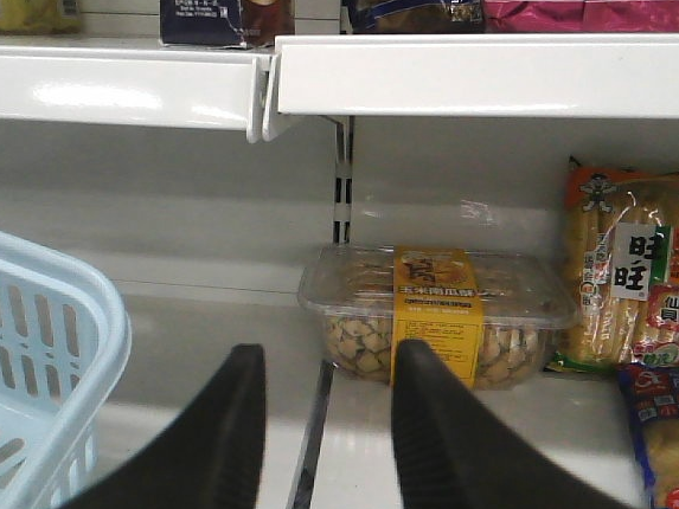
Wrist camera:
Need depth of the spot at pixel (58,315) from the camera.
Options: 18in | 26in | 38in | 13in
13in
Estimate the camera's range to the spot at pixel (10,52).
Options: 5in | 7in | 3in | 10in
10in
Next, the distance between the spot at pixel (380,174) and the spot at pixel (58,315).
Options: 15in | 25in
15in
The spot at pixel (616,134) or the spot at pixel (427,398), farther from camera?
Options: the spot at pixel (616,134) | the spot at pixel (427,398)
the spot at pixel (616,134)
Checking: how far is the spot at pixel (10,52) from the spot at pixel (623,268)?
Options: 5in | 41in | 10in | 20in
20in
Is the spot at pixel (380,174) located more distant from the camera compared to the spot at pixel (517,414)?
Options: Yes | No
Yes
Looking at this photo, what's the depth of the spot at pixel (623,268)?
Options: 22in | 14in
22in
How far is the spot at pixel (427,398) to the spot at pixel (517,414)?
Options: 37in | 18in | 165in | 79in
18in
